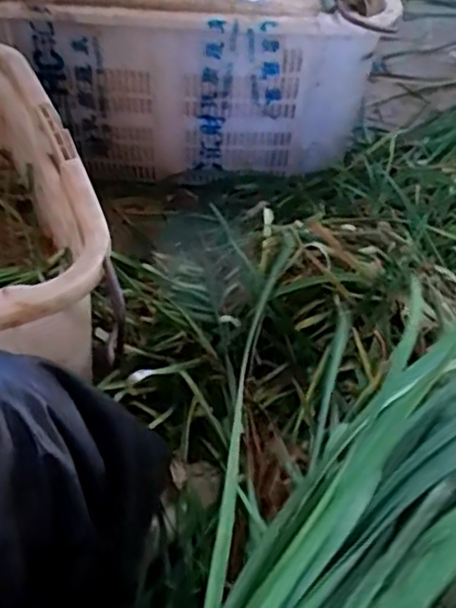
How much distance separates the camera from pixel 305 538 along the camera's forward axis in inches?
14.67

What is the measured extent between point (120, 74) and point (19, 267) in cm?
37.1

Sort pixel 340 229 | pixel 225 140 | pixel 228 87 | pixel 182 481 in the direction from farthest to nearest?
pixel 225 140 > pixel 228 87 > pixel 340 229 > pixel 182 481

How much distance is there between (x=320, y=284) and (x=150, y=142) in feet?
1.556

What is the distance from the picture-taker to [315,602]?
358mm

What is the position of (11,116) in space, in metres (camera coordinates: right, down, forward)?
(-0.301, -0.260, 0.913)

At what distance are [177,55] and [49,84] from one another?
8.45 inches

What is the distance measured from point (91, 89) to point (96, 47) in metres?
0.082

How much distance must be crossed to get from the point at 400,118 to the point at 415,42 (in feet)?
0.929

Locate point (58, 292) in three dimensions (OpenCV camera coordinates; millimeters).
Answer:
(-148, -10, 588)

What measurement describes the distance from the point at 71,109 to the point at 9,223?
26.9cm

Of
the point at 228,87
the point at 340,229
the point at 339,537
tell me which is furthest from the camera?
the point at 228,87

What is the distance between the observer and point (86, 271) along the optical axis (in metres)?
0.599

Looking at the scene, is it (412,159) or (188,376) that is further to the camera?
(412,159)

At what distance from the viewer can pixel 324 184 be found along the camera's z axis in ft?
3.705

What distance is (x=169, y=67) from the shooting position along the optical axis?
973 mm

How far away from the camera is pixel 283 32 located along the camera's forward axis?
921 millimetres

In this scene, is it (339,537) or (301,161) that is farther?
(301,161)

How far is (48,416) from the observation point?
16.17 inches

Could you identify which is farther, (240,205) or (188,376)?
(240,205)

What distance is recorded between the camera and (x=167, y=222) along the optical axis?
113.7cm

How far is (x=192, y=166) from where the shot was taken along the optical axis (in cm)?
114.5

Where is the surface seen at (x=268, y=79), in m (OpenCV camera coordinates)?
(0.062, -0.339, 0.996)
